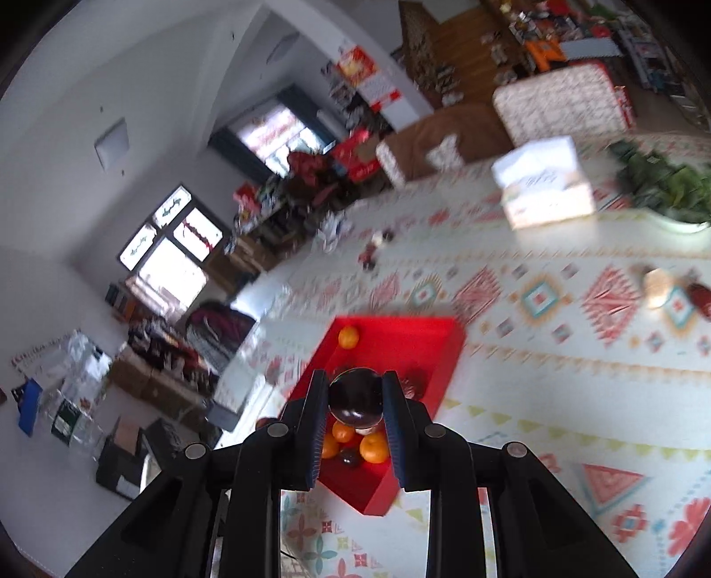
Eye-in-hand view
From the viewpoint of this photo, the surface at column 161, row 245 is 4.01 meters away.
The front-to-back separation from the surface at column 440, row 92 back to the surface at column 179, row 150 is 1.56 meters.
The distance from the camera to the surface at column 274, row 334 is 0.70 meters.
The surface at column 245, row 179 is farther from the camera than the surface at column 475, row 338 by 4.64 meters.
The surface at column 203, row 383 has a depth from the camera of 2.99 meters.
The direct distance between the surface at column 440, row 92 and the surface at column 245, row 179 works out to 4.12 meters.
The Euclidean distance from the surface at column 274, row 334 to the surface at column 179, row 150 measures 5.65 meters.
